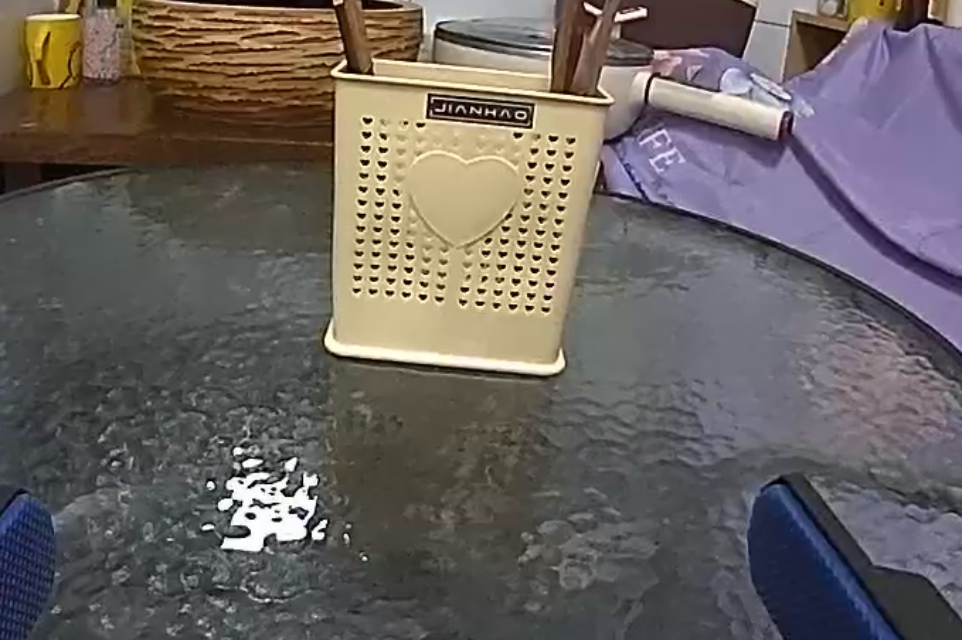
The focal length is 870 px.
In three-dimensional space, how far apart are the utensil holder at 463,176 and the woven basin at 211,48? 61.2 cm
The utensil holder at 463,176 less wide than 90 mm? No
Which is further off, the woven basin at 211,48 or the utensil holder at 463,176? The woven basin
